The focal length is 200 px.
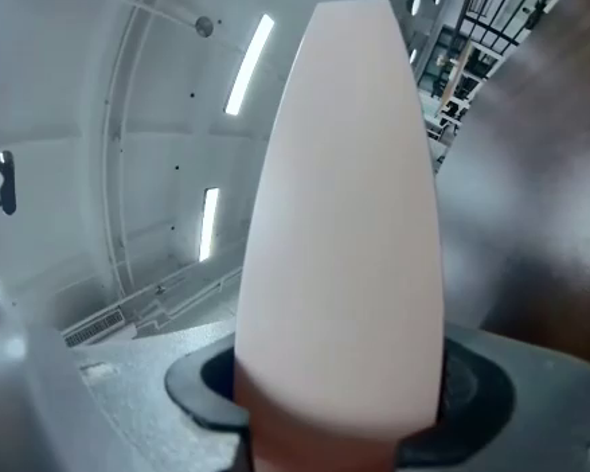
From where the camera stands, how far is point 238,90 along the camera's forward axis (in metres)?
2.288

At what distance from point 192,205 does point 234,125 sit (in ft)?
5.055

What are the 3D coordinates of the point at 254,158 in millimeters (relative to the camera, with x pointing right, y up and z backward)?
(-872, 1594, -4061)

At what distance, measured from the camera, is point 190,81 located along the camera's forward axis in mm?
2117

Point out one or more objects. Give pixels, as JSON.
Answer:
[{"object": "folder", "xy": [338, 203]}]

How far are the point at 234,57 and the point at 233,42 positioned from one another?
8.40 inches

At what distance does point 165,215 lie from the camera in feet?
10.288

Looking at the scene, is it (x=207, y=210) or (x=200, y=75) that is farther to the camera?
(x=207, y=210)

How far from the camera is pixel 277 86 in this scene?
3.246 meters

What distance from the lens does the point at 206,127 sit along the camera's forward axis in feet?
9.104

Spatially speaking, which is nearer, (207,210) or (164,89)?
(164,89)

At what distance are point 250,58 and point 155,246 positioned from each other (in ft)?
10.560

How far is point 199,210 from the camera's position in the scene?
12.110ft

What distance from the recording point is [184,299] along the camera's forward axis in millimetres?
3332

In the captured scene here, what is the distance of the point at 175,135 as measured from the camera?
8.118ft

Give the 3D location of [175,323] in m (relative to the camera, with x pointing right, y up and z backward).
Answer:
(-2.170, -1.567, -3.400)

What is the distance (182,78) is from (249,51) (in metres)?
0.902

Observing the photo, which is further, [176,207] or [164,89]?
[176,207]
